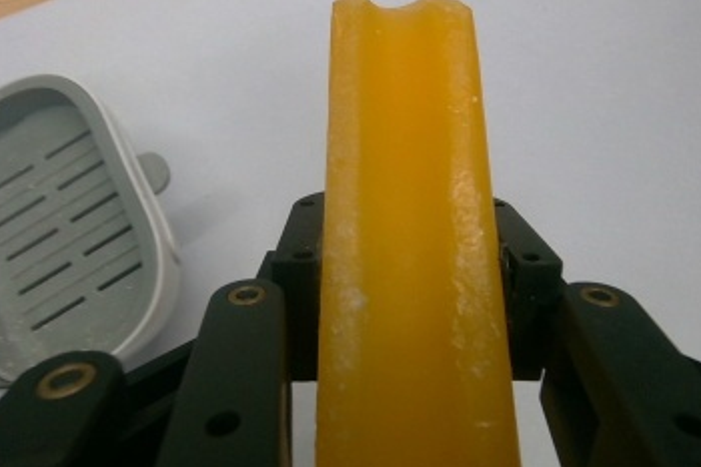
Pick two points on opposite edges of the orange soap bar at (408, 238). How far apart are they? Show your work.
Real size ≈ 3.2 cm
Edge pixels: (323, 238), (495, 238)
Apparent size = 495 - 323 = 172 px
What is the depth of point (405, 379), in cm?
6.9
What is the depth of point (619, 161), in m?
0.262
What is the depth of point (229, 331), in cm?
6.8
